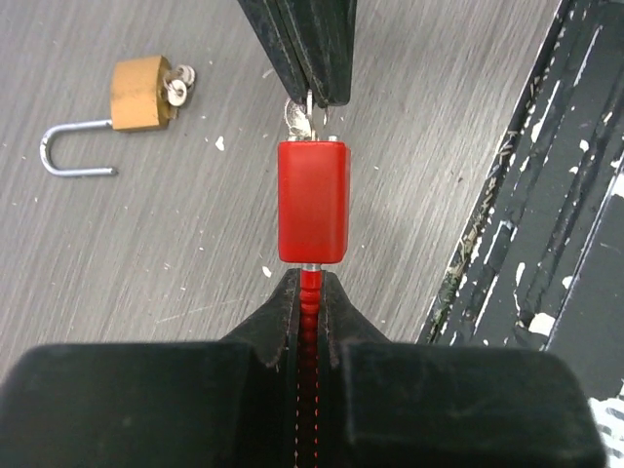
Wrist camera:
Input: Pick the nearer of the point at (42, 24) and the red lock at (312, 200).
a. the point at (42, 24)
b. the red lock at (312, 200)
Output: b
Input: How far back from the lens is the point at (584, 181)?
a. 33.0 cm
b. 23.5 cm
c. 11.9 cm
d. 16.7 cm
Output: b
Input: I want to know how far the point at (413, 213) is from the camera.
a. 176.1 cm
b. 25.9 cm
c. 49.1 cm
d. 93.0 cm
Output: b
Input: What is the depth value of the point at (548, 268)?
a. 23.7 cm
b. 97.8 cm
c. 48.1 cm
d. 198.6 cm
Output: a
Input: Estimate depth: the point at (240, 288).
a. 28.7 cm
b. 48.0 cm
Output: a
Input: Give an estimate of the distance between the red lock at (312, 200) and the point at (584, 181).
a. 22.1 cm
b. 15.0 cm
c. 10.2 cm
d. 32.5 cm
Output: a
